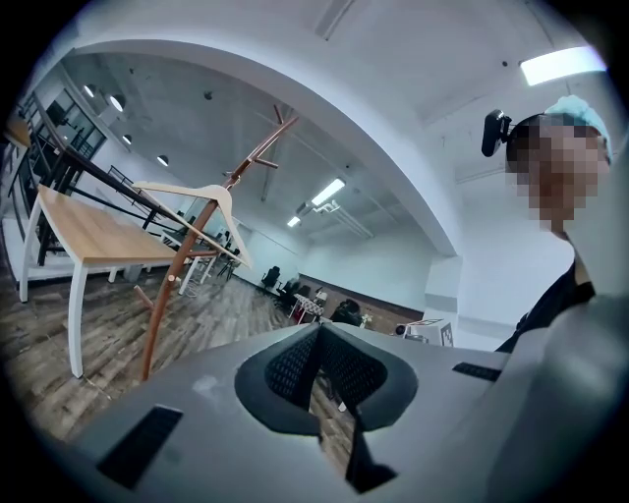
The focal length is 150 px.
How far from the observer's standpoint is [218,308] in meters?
2.185

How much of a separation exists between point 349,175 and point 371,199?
65.8cm

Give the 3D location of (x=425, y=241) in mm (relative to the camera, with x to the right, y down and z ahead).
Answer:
(1763, -153, 2099)

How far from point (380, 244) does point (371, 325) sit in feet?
5.345

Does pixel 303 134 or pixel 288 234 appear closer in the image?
pixel 303 134

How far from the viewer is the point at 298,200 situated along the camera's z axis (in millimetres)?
4483

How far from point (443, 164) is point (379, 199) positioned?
141.1cm

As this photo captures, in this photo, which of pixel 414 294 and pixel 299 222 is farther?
pixel 299 222

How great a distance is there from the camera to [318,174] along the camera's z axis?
302.0cm

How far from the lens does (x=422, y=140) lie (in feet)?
3.824

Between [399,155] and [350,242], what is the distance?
3.053 meters

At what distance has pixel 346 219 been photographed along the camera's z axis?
3.219m

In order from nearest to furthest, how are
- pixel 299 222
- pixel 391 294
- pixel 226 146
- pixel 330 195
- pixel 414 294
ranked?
1. pixel 414 294
2. pixel 391 294
3. pixel 330 195
4. pixel 226 146
5. pixel 299 222

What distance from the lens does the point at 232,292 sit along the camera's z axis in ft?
11.436

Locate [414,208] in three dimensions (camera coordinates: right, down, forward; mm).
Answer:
(888, -381, 1182)

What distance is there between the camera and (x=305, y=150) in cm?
256.7

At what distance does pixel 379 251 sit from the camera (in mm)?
2874

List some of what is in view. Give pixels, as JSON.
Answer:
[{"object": "hanger", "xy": [188, 192]}, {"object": "coat rack", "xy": [161, 298]}]
